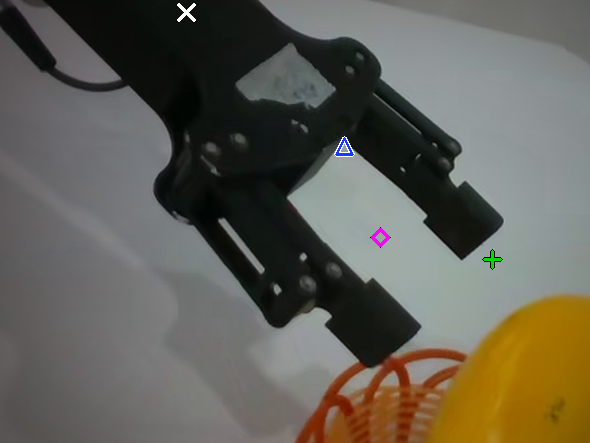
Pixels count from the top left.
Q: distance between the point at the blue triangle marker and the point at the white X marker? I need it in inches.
8.6 inches or so.

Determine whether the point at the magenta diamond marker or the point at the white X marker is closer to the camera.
The point at the white X marker, it seems.

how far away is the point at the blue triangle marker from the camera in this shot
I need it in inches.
Close to 17.1 inches.

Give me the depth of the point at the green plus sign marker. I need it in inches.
Close to 15.9 inches.

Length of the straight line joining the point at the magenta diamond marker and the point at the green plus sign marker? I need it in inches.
Close to 2.4 inches.

